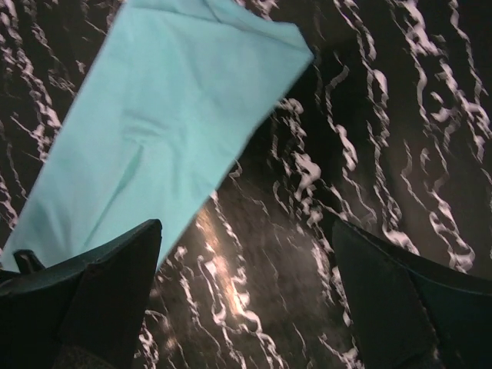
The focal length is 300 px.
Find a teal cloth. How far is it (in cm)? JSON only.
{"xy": [188, 73], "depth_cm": 37.0}
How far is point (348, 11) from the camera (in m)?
0.340
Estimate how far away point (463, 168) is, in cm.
34.6
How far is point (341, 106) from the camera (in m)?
0.357
